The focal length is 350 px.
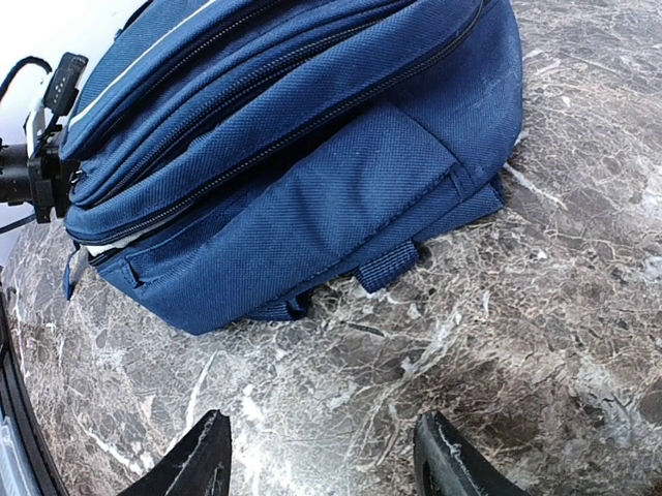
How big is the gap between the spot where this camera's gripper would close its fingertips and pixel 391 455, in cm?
4.7

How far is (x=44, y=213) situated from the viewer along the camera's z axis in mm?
249

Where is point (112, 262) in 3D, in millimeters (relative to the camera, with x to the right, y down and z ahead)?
(-109, 7, 163)

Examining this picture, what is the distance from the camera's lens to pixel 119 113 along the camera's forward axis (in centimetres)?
14.0

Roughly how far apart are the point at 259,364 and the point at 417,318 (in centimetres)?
7.8

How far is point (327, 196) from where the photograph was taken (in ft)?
0.40

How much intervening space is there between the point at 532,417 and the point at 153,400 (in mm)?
197

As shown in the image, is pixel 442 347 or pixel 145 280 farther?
pixel 145 280

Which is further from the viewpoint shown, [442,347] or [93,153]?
[93,153]

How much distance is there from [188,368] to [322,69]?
16.6 centimetres

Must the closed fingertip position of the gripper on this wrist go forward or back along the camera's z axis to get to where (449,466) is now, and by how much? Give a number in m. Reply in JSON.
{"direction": "back", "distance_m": 0.027}

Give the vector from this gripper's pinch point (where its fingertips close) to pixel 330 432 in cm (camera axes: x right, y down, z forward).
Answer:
(0.3, 2.5, 4.1)

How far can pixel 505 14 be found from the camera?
14.6 centimetres

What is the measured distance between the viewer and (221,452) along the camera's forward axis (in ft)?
0.28

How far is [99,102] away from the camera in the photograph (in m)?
0.14

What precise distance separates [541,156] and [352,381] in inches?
5.41

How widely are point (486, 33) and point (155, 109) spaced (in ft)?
0.54

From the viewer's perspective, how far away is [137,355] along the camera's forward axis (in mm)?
206

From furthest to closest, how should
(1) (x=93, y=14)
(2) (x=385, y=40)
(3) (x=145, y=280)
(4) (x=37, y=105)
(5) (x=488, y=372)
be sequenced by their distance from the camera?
(1) (x=93, y=14), (4) (x=37, y=105), (3) (x=145, y=280), (5) (x=488, y=372), (2) (x=385, y=40)

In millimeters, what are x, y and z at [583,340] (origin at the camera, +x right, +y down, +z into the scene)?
(99, 35, 106)

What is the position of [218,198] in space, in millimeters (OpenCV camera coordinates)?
(-40, -20, 135)

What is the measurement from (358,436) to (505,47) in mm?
193

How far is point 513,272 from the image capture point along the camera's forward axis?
131mm

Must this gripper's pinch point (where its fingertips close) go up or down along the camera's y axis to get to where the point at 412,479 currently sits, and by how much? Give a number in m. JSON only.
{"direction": "down", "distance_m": 0.036}

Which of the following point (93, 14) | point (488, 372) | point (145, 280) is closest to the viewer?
point (488, 372)

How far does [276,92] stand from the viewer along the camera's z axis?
99 millimetres
